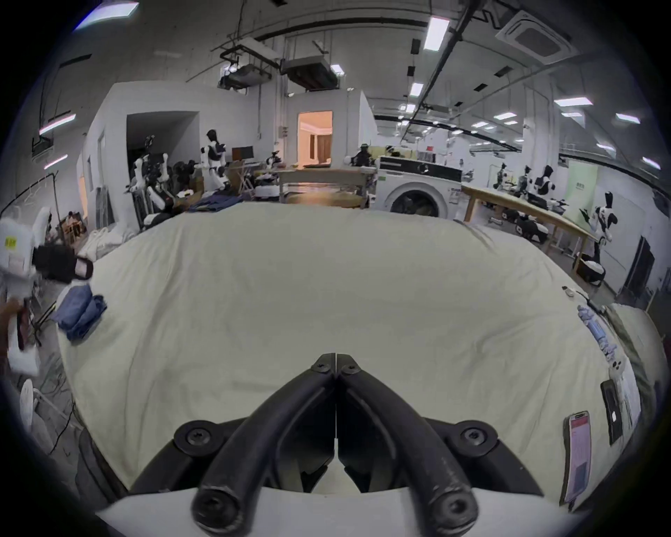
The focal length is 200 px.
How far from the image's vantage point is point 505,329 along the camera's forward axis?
267 mm

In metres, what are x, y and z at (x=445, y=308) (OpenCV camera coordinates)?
(0.204, 0.073, 0.327)

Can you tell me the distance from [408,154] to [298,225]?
7016 millimetres

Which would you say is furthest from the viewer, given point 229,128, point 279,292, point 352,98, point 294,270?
point 352,98

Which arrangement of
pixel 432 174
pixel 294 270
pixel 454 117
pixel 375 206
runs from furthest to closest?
pixel 454 117 → pixel 375 206 → pixel 432 174 → pixel 294 270

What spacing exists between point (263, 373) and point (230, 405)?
61 mm

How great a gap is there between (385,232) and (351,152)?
226.83 inches

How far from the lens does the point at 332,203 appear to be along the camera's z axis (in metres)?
1.662

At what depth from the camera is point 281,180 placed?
1564 millimetres

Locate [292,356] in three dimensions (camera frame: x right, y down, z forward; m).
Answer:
(-0.057, 0.117, 0.244)

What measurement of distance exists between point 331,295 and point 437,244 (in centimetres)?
41.4

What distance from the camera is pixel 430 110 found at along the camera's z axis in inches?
207.90

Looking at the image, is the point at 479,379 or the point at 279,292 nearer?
the point at 479,379

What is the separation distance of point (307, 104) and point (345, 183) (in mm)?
5568

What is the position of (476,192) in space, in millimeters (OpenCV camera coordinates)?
(948, -515, 1057)

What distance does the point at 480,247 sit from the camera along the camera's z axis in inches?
22.85

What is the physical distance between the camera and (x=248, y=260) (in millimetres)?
460

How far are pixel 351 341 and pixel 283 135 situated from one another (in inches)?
264.05

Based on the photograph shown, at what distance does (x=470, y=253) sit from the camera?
53.0 centimetres

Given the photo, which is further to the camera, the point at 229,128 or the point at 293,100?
the point at 293,100

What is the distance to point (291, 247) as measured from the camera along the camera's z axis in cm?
52.7

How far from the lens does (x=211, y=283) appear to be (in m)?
0.370

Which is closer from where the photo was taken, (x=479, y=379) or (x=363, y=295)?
(x=479, y=379)
